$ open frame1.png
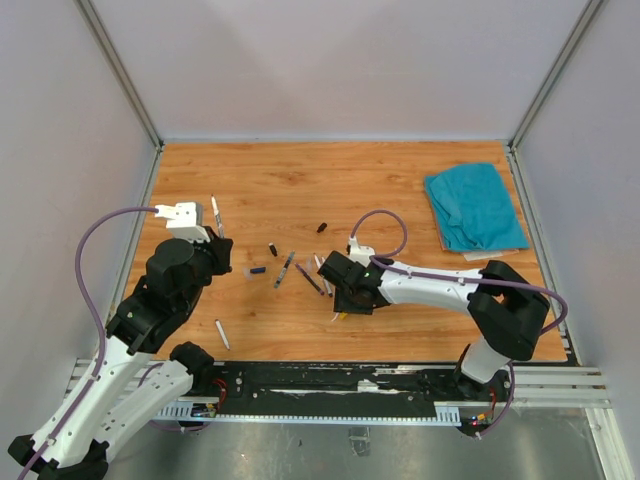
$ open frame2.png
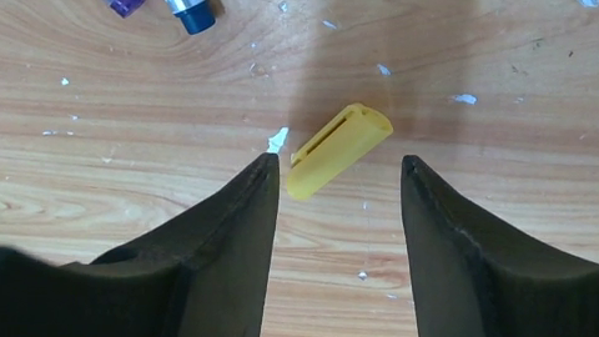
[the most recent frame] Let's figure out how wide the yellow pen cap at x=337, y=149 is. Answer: 0.6 in
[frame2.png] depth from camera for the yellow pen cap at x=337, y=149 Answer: 6.1 in
